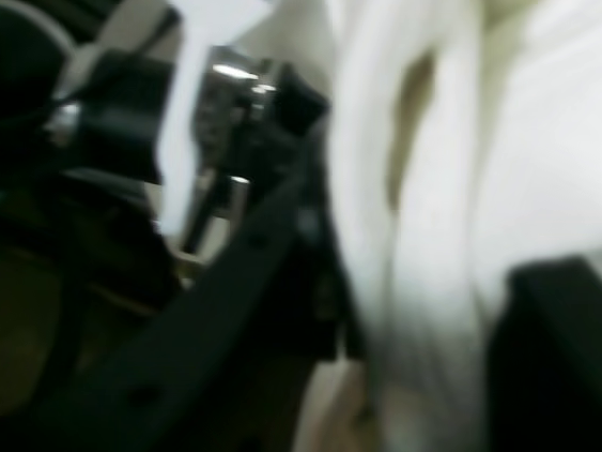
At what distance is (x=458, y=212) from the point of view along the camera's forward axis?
0.078 meters

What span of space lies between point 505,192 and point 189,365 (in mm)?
46

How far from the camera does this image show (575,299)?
0.069 meters

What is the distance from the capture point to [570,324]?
0.213 feet

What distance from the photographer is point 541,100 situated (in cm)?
8.0

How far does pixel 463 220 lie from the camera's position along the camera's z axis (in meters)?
0.078

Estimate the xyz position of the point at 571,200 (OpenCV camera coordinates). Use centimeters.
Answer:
(3.8, -0.3, 7.7)

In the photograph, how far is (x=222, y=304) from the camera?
0.074 m

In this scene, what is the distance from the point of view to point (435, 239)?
0.079 meters

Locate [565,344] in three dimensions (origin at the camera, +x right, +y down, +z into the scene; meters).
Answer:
(0.029, 0.013, 0.062)

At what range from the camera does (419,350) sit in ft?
0.261

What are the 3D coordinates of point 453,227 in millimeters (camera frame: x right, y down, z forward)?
(21, 0, 78)

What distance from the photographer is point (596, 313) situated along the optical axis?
0.216 ft
